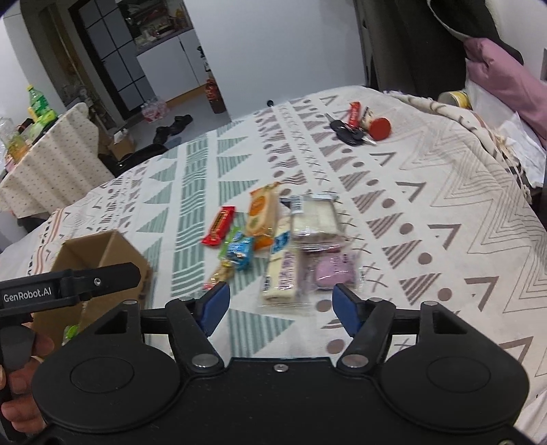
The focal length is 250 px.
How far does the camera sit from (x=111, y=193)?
59.8cm

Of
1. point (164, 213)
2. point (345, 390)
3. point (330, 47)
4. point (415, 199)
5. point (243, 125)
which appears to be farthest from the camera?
point (330, 47)

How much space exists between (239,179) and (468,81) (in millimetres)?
556

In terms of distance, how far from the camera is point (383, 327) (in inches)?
2.80

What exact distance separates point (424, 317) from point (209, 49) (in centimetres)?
156.3

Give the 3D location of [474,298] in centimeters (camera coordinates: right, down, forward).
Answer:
(20.2, 7.6, 20.1)

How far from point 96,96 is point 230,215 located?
3.429m

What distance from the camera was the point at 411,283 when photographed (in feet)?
0.790

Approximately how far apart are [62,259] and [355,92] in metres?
0.695

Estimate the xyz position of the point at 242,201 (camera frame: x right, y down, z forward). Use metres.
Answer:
(-0.060, -0.038, 0.404)

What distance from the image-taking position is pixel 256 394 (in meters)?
0.046

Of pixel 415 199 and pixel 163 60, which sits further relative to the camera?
pixel 163 60

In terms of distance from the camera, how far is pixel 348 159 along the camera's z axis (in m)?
0.400

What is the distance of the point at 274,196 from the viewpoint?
1.183ft

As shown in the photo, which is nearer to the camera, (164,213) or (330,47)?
(164,213)

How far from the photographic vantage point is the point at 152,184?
0.545 m

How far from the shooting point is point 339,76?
1422 millimetres

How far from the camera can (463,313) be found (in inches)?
7.79

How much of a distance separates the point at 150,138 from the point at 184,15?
1607 millimetres

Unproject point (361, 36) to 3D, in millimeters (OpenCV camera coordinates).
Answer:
(500, -1166, 1199)

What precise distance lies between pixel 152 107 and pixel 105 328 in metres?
2.758

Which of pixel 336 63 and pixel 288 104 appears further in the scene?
pixel 336 63

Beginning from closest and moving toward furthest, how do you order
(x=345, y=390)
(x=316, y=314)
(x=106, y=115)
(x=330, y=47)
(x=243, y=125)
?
(x=345, y=390) < (x=316, y=314) < (x=243, y=125) < (x=330, y=47) < (x=106, y=115)
